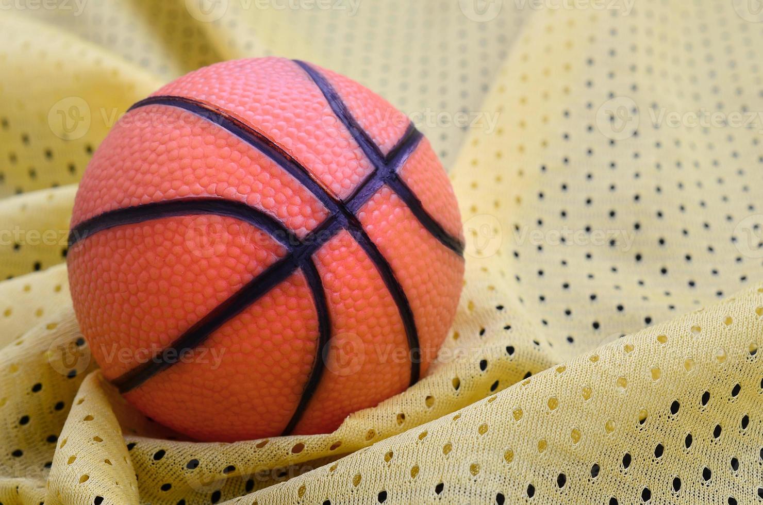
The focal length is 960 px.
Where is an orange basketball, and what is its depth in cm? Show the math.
Pixel: (262, 250)
Edges: (73, 296), (454, 207)
Span in the image = sqrt((454 - 73)^2 + (296 - 207)^2) = 391 px
Actual span ≈ 6.8 cm
Depth = focal length * actual span / span in the image = 960 * 6.8 / 391 = 16.7 cm
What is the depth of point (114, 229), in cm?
16.6
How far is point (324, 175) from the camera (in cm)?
16.4
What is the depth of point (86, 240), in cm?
17.1
